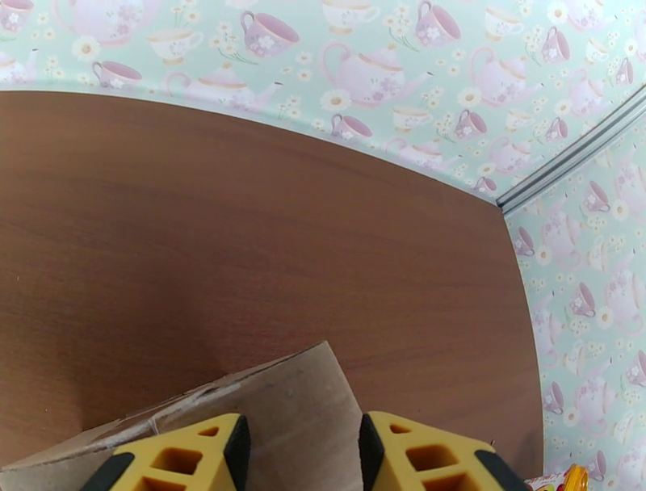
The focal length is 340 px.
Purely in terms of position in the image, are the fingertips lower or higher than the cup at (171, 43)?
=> The fingertips are lower in the image.
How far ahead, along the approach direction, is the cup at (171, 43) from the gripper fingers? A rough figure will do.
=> 31 cm in the pointing direction.
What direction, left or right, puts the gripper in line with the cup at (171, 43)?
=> It's left for the cup at (171, 43).
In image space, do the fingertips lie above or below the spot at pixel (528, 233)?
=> The fingertips appear below the spot at pixel (528, 233) in the camera image.
